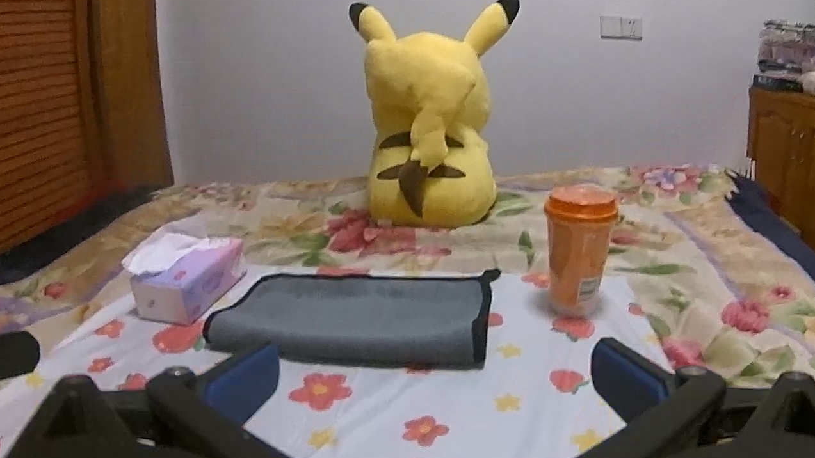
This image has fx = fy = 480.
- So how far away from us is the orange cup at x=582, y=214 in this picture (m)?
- 0.471 metres.
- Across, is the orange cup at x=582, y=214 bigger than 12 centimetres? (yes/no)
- No.
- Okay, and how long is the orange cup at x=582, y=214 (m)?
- 0.146 metres.
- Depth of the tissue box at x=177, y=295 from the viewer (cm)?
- 49.2 centimetres.
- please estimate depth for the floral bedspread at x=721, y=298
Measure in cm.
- 55.5 centimetres.
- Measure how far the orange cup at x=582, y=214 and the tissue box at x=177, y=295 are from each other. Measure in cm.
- 46.3 centimetres.
